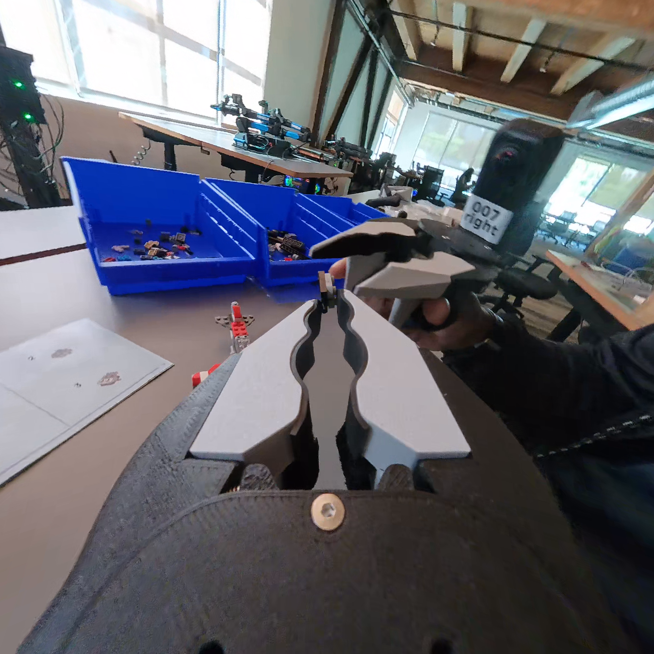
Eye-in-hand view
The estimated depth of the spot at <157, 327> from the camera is 336 millimeters.
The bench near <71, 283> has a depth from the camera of 361 millimeters.
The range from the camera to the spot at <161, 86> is 2586 millimeters.
